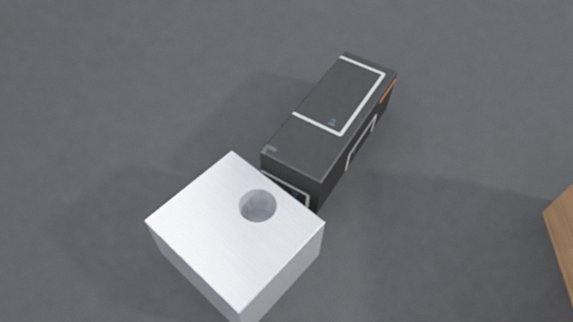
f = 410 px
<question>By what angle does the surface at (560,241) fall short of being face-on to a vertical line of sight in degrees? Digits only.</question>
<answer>90</answer>
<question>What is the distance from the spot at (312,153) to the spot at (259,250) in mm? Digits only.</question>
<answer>67</answer>
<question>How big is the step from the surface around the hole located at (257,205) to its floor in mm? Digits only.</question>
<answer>21</answer>
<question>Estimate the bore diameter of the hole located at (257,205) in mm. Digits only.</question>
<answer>20</answer>
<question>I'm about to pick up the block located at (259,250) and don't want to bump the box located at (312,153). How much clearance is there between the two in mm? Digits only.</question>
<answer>12</answer>
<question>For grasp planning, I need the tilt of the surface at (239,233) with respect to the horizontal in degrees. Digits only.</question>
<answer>0</answer>
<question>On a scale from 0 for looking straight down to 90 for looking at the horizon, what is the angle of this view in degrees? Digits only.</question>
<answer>36</answer>
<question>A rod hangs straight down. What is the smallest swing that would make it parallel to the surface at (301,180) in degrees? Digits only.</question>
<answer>0</answer>
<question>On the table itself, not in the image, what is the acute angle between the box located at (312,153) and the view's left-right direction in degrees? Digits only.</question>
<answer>58</answer>
